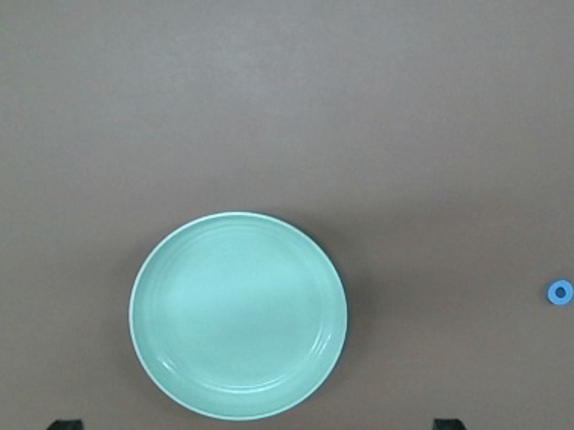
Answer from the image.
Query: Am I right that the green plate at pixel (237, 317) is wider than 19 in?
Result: No
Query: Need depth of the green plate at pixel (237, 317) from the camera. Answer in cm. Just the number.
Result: 55.4
